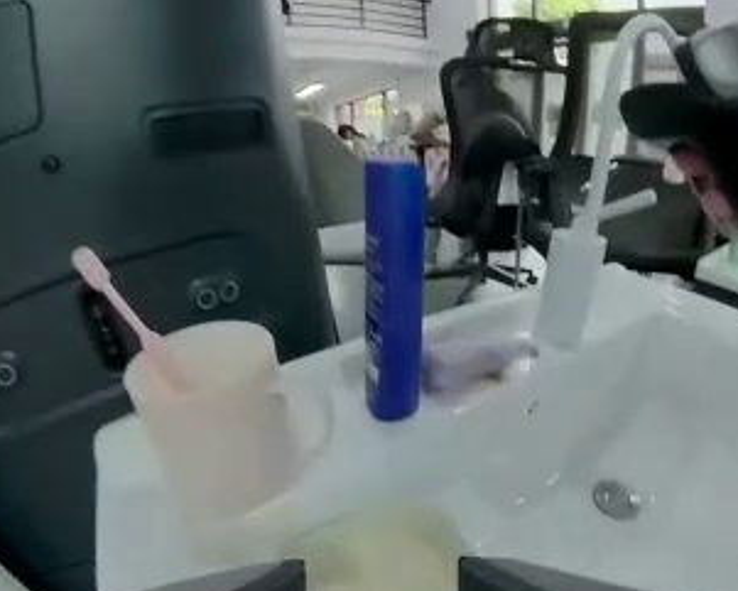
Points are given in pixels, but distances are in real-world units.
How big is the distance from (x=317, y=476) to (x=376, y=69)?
7232mm

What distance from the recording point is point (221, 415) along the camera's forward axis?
0.18 m

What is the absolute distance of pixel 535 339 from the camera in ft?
1.17

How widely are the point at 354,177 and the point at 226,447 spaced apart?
806mm

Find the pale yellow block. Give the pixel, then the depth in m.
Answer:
(378, 577), 0.159 m

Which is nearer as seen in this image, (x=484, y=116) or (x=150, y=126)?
(x=150, y=126)

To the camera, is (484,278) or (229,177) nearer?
(229,177)

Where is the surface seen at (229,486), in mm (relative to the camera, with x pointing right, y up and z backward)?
(-82, -105, -185)

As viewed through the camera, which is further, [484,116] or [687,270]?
[484,116]

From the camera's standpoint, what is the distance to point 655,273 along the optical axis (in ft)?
2.60

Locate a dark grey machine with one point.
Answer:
(47, 180)

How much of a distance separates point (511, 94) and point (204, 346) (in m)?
1.44

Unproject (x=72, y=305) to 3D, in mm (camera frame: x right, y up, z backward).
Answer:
(-269, 4, -295)

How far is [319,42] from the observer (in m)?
5.67

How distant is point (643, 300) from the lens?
0.43 meters

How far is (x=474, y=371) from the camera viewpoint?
303 millimetres

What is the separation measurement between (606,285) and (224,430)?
52.5 centimetres

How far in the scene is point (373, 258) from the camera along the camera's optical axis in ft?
0.72

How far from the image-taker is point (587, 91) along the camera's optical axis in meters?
0.73

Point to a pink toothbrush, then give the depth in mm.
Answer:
(118, 300), 196 mm
